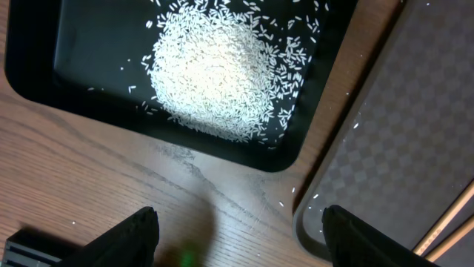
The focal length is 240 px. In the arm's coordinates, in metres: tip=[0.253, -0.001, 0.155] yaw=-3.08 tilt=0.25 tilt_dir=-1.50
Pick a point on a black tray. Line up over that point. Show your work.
Black tray: at (41, 84)
Spot straight below the gripper: (238, 134)
Offset right in the image ≈ -0.195 m
Offset up in the image ≈ 0.050 m
Image right, in the arm's axes = (cos(yaw), sin(yaw)) = (cos(-3.08), sin(-3.08)) = (-0.998, -0.062)
Image up, in the arm's axes = (-sin(yaw), cos(yaw)) = (0.062, -0.998)
Move = offset right × image right + offset up × image up = -0.195 × (-0.998, -0.062) + 0.050 × (0.062, -0.998) = (0.198, -0.038) m
Target = tip + move = (0.253, -0.001) + (0.198, -0.038) = (0.451, -0.039) m
Length of the move = √(0.198² + (-0.038)²) = 0.202 m
Lined up already (within 0.02 m)? 0.202 ≥ 0.02, so no
